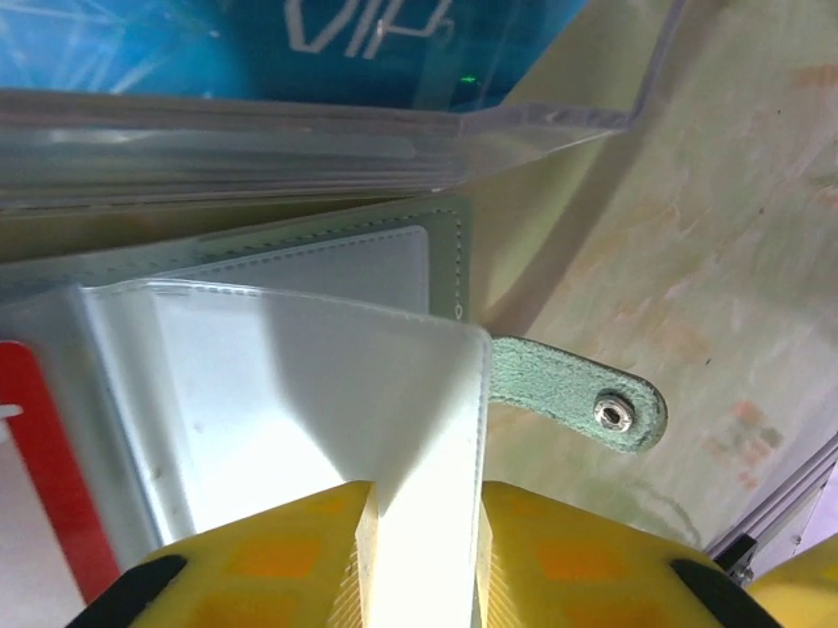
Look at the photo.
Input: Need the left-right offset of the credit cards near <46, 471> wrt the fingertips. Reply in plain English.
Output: The left/right gap between the gripper fingers and the credit cards near <46, 471> measures 0.059 m to the left.
